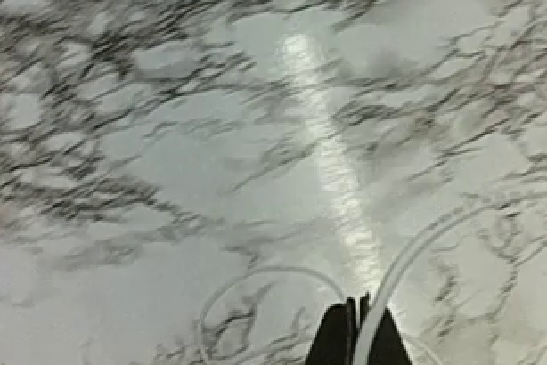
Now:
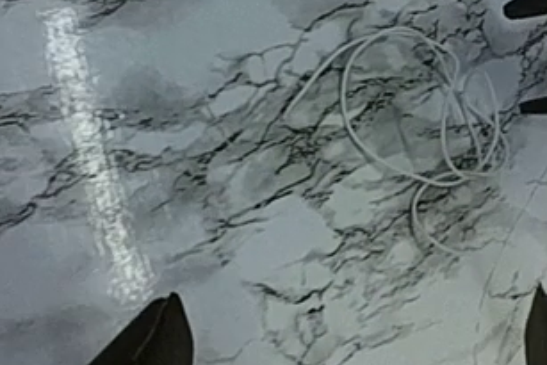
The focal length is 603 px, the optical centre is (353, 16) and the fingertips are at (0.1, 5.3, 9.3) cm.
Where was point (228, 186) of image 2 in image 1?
[450, 126]
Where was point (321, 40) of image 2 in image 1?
[512, 21]
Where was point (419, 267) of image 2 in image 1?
out of view
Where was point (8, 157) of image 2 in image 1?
[296, 115]
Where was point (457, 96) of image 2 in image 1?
out of view
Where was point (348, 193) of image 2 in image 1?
[537, 130]
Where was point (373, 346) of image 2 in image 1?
out of view
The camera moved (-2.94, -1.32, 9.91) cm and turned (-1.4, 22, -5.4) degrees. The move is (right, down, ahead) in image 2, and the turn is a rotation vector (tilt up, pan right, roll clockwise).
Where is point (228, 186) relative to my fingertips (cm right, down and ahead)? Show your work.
In image 1: (450, 126)
Lens distortion: small
Without the rotation = (450, 126) rotated by (1.4, -22, 5.4) degrees = (205, 110)
Shift in y = 110 - 186 = -76 px
Pixels from centre = 110 - 16 = 94 px
Depth = (focal length * move down - pixels from centre * move ahead) / shift = (603 * (-1.32) - 94 * 9.91) / (-76) = (-795.96 - 931.54) / (-76) = -1727.5 / (-76) = 22.7 cm
Right of the camera ≈ -4.9 cm
Down from the camera ≈ 6.7 cm
Offset = (right, down, depth) - fingertips = (-4.9, 6.7, 22.7) - (0.1, 5.3, 9.3) = (-5.0, 1.4, 13.4) cm
Between the fingers? no
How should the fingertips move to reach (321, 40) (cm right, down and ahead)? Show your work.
In image 1: (512, 21)
Lens distortion: too large to triangulate
Estimated depth ≈ 26.0 cm
Right of the camera = (x - centre x) * depth / focal length = (321 - 353) * 26.0 / 603 = -1.4 cm
Down from the camera = (y - centre y) * depth / focal length = (40 - 16) * 26.0 / 603 = 1.0 cm
Offset = (right, down, depth) - fingertips = (-1.4, 1.0, 26.0) - (0.1, 5.3, 9.3) = (-1.5, -4.3, 16.7) cm
Between the fingers? no
